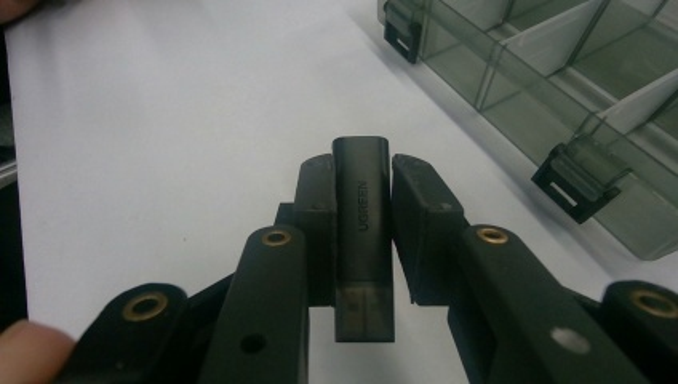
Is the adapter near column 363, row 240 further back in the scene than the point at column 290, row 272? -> yes
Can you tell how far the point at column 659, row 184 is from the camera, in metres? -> 0.110
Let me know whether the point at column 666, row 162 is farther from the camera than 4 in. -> yes
